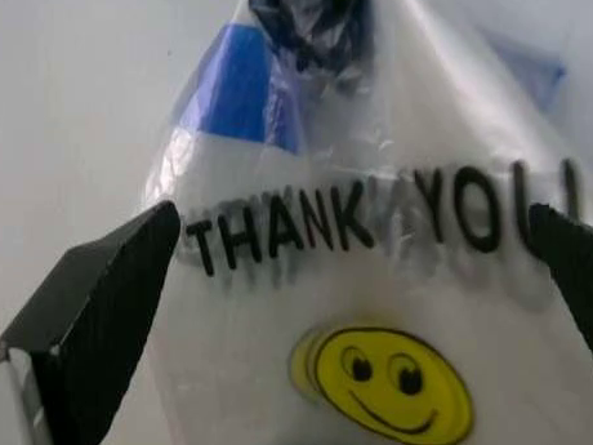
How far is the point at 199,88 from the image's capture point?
26.8 cm

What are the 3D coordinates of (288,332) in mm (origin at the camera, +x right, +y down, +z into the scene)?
(-6, 56, 286)

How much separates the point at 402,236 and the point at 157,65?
204 millimetres

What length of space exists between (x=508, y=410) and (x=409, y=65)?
0.136 m

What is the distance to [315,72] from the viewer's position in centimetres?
22.9

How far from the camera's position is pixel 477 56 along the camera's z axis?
6.99 inches

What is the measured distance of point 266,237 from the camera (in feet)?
0.896

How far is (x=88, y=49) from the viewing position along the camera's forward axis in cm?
33.2

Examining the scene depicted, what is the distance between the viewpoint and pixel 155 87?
0.316 meters

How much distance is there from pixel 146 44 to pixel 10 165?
0.198 metres

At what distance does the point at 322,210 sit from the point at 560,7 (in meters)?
0.151

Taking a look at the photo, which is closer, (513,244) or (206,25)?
(513,244)

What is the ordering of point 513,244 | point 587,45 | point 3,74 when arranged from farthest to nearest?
point 3,74 > point 587,45 > point 513,244

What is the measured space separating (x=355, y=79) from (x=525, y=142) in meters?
0.089

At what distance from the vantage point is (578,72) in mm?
211

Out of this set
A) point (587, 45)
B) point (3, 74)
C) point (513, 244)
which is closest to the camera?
point (513, 244)

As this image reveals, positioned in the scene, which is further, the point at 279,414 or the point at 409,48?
the point at 279,414

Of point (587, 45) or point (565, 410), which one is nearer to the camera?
point (565, 410)

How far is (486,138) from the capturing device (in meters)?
0.175

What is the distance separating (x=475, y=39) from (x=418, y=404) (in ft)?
0.514

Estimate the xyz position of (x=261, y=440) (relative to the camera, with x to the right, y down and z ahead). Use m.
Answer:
(-0.026, 0.120, 0.310)

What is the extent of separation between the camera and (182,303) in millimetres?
294

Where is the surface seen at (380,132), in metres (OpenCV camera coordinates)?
(0.045, -0.036, 0.219)
